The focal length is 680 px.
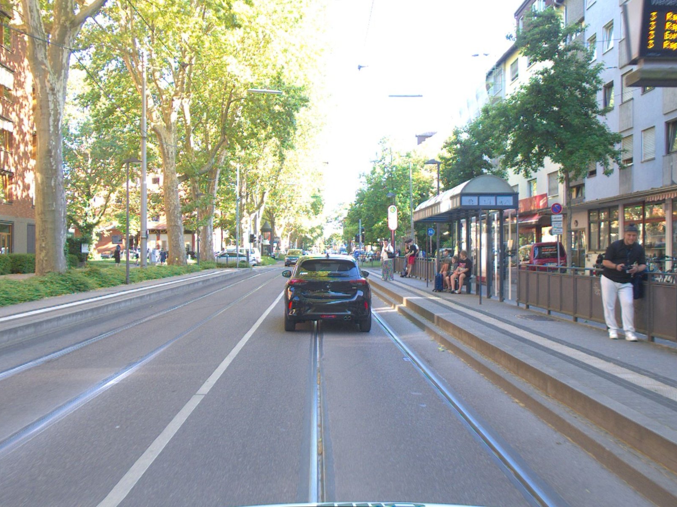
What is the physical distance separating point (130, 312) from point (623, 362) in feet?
40.4

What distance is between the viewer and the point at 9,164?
4204 cm

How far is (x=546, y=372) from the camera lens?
7.00 meters

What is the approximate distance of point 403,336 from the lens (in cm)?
1255

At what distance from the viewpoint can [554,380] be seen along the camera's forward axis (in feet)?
22.3

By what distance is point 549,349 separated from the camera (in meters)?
8.40

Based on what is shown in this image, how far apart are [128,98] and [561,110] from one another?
31.8 metres

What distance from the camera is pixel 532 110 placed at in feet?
87.4

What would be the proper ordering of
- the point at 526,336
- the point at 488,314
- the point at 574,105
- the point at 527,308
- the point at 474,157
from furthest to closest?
the point at 474,157, the point at 574,105, the point at 527,308, the point at 488,314, the point at 526,336

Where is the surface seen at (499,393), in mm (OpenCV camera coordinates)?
(1695, 1417, 7228)

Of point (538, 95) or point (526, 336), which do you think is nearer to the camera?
point (526, 336)

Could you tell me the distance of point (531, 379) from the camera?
7440mm

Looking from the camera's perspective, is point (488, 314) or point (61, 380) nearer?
point (61, 380)

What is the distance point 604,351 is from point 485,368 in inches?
56.6

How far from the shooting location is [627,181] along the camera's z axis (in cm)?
3050

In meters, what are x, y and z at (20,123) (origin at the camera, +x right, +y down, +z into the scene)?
(-20.36, -7.96, 43.56)

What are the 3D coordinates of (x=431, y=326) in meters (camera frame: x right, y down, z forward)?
(1.75, 1.31, 12.82)

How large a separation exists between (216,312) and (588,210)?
961 inches

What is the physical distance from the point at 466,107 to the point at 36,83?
1706 inches

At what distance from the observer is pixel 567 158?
26014 millimetres

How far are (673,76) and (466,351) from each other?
484 cm

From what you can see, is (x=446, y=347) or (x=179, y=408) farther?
(x=446, y=347)

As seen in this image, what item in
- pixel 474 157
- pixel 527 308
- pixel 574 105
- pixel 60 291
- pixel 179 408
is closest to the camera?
pixel 179 408
